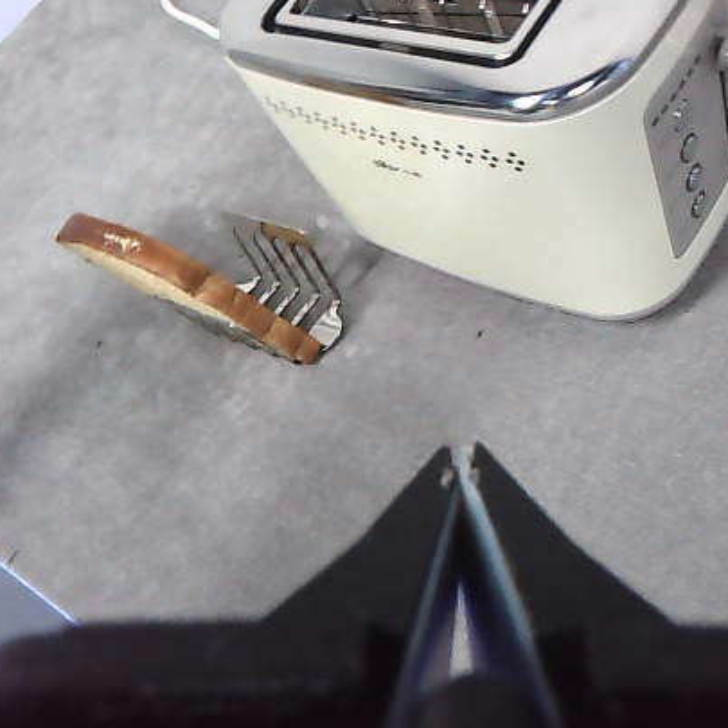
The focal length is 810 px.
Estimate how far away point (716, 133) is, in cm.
39.7
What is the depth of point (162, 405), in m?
0.548
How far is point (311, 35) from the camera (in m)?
0.399
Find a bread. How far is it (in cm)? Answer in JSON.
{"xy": [130, 254], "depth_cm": 41.7}
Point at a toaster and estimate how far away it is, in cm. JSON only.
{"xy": [497, 65], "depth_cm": 33.5}
